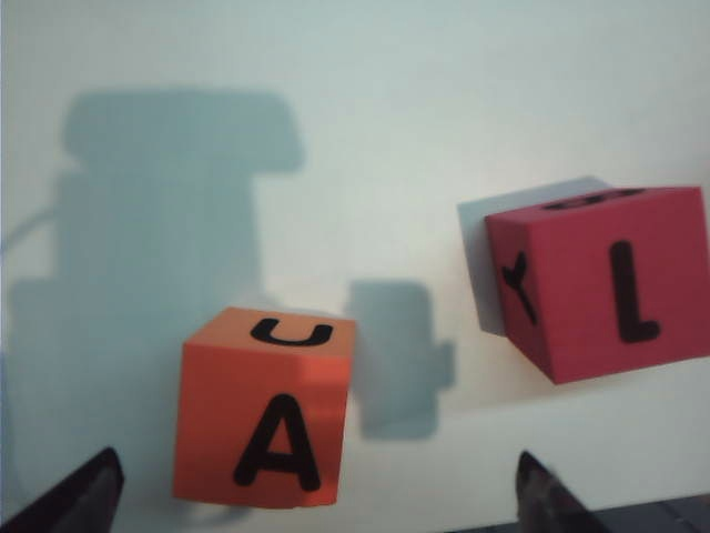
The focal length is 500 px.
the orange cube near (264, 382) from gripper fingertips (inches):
2.4
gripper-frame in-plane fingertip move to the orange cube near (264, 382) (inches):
0.8 to the left, 1.0 down
